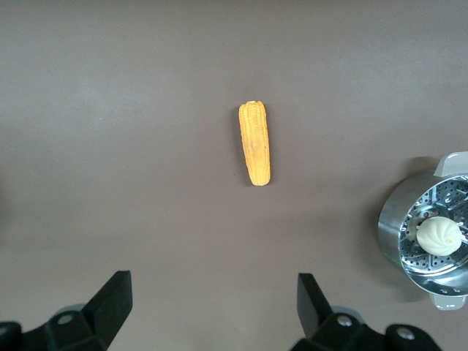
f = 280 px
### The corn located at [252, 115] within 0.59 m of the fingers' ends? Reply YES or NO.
YES

